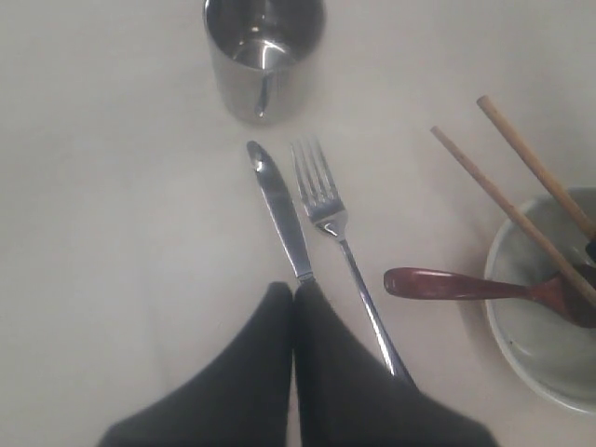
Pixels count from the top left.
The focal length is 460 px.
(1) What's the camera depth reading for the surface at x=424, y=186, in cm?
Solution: 33.2
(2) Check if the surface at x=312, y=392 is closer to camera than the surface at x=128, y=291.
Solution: yes
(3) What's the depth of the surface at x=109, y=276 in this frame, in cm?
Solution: 29.9
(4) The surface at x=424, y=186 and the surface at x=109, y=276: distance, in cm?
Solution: 22.4
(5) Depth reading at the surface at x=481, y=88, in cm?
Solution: 35.7
